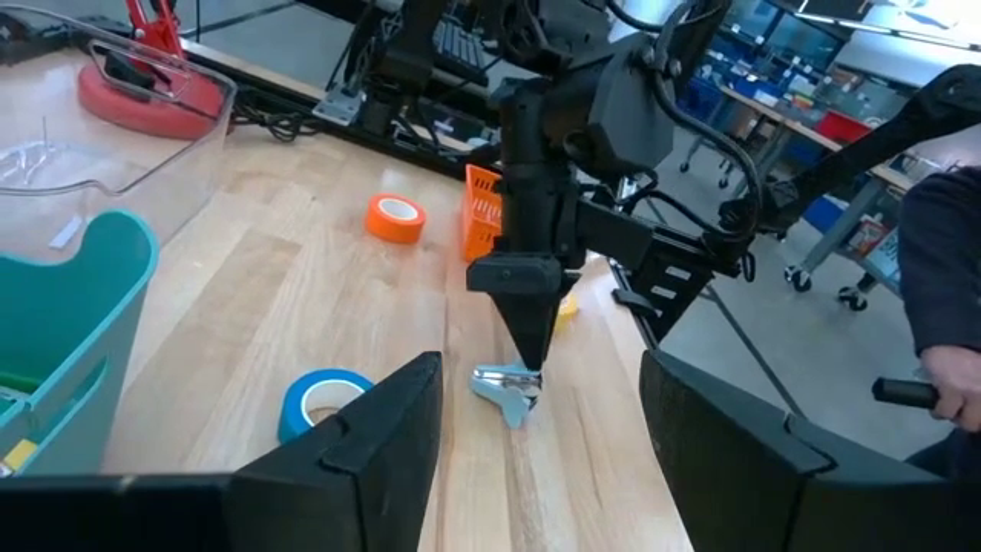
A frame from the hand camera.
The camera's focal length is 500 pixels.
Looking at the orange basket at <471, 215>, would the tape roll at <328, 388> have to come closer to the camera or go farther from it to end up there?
Farther.
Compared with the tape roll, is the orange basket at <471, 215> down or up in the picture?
Up.
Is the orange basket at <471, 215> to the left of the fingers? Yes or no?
Yes.
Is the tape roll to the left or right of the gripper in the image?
Left.
